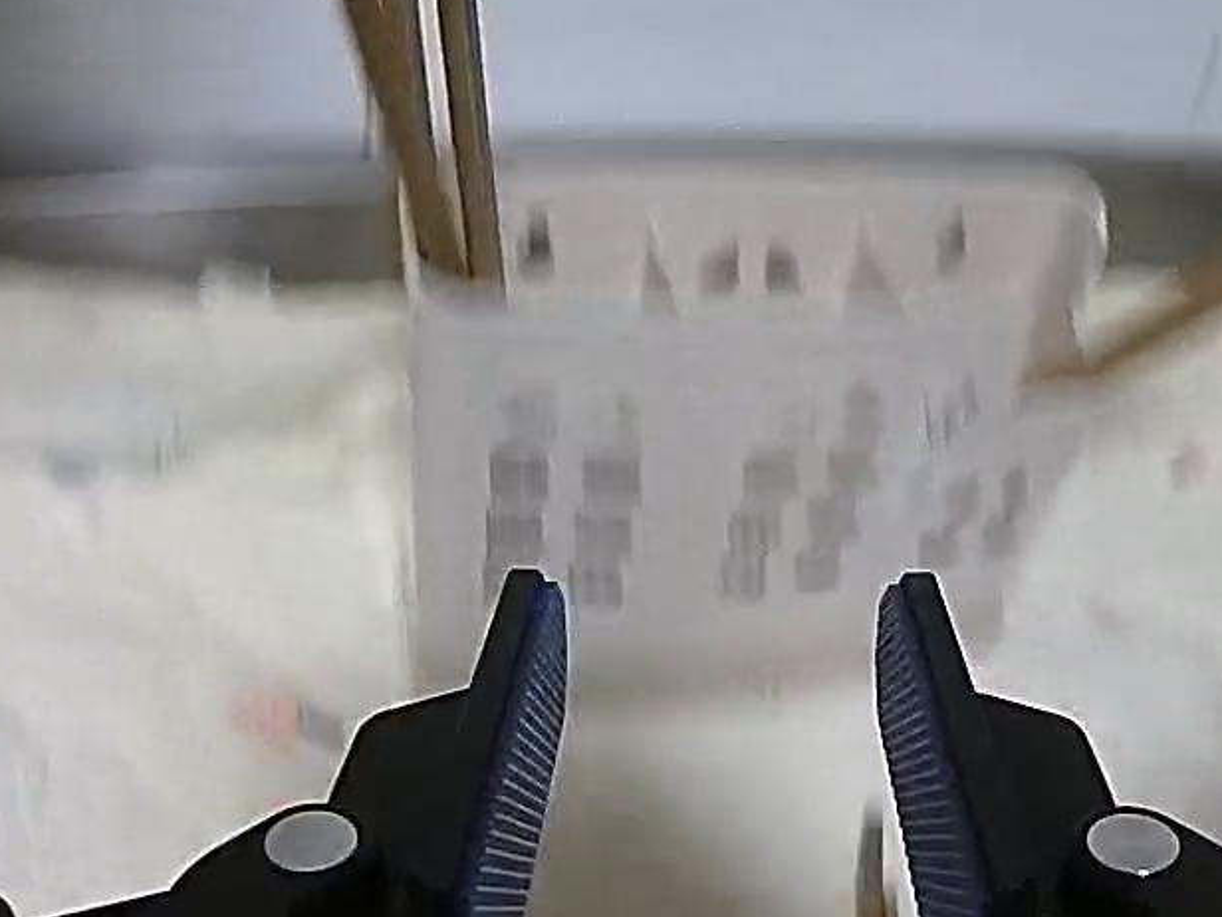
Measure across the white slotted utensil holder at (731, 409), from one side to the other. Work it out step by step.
Physical size: about 14.7 cm
Edges: (756, 163), (756, 675)
Size in the image = 675 - 163 = 512 px
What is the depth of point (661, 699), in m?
0.343
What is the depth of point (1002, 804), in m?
0.086
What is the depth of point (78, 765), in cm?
27.9
